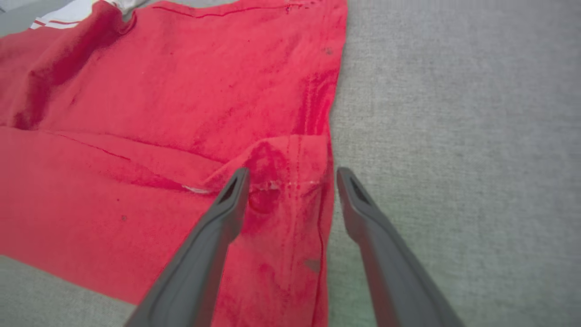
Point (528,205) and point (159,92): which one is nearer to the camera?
point (528,205)
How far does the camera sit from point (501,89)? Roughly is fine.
13 cm
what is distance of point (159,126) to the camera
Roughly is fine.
15 cm
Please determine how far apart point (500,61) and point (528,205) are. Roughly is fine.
9 cm
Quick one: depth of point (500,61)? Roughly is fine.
14 cm
